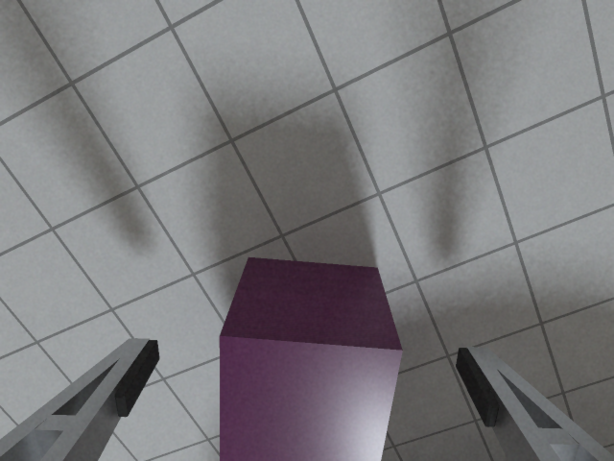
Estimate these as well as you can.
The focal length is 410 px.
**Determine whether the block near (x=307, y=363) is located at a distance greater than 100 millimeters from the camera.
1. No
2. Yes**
1.

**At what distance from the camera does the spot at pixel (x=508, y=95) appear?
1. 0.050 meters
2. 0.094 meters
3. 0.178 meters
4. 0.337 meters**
2.

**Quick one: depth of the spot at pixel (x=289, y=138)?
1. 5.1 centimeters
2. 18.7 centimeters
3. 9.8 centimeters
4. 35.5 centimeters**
3.

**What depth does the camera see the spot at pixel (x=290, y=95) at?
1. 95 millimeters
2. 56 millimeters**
1.

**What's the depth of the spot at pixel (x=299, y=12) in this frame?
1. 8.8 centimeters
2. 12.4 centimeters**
1.

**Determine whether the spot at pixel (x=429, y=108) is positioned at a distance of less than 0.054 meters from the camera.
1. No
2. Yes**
1.

